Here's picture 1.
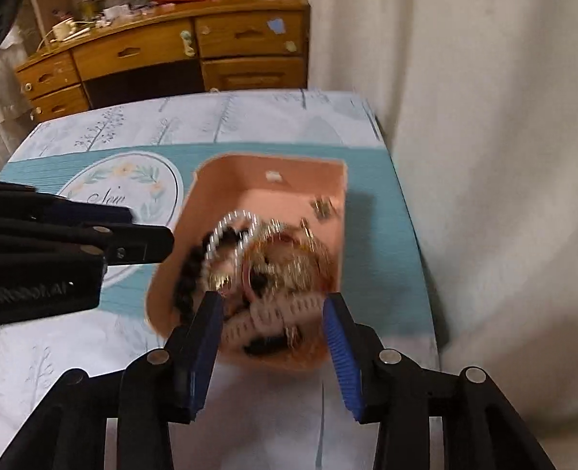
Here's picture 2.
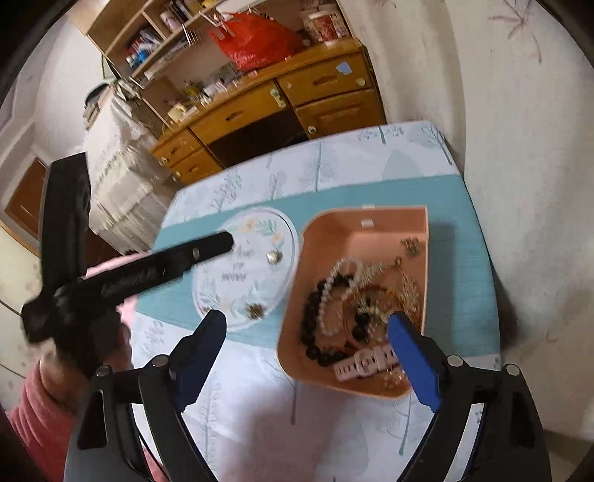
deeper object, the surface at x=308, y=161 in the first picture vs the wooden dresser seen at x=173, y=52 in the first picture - the wooden dresser seen at x=173, y=52 in the first picture
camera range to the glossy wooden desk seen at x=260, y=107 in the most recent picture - 83 cm
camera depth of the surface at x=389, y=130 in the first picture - 41 cm
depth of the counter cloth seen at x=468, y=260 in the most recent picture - 21 cm
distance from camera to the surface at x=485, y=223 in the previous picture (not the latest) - 19 cm
